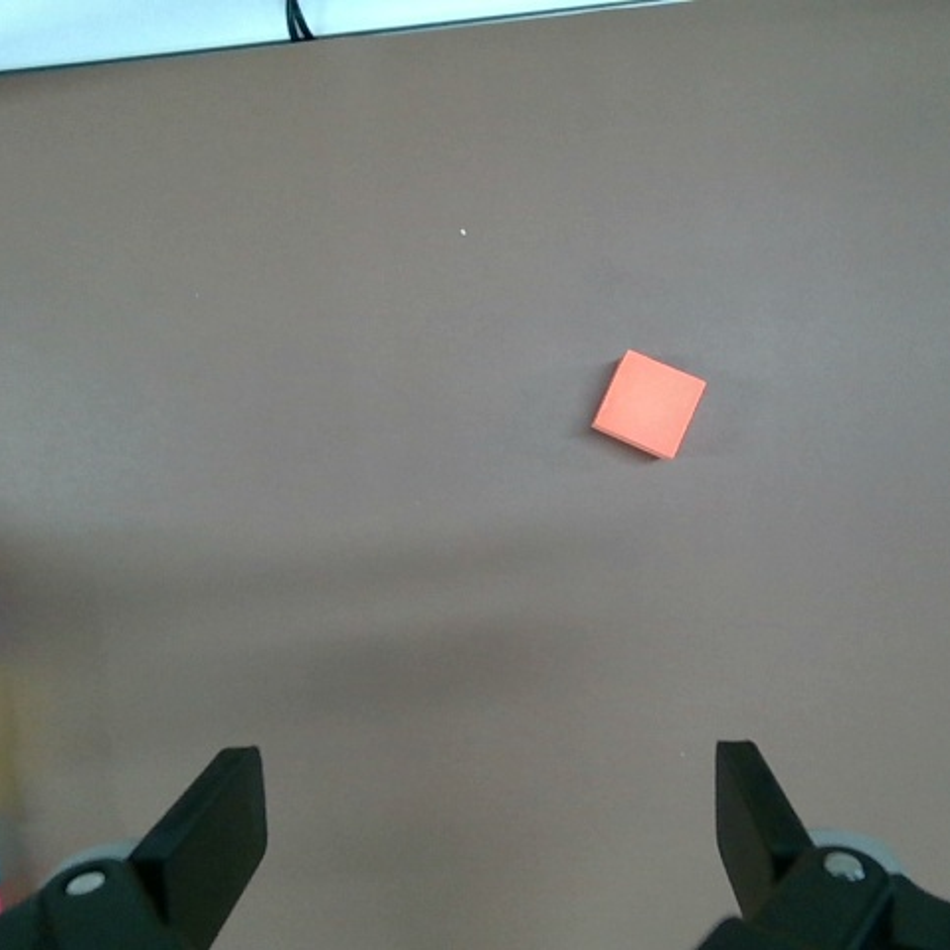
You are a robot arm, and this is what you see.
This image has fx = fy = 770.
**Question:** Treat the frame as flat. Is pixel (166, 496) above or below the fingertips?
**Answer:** above

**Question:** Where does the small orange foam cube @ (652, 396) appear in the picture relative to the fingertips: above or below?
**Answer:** above

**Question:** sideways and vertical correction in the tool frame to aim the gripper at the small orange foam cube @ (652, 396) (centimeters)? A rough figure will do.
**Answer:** 9 centimeters right; 7 centimeters up

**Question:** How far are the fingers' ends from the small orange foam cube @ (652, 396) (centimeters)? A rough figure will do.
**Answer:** 41 centimeters

